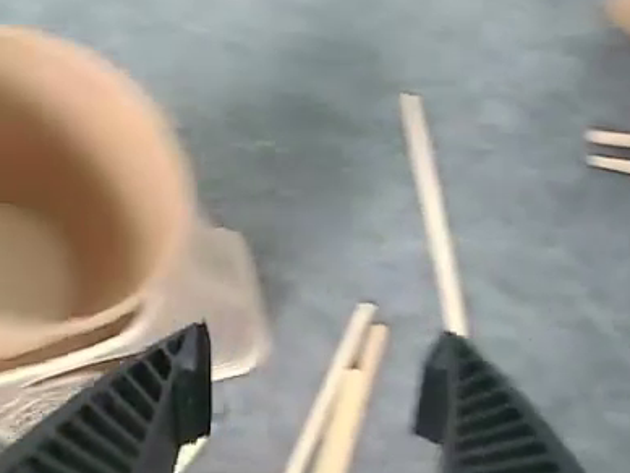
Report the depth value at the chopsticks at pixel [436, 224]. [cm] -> The chopsticks at pixel [436, 224] sits about 34 cm away.
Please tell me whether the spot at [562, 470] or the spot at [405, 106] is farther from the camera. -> The spot at [405, 106], it's more distant.
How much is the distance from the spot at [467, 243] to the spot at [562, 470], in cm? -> Close to 25 cm.
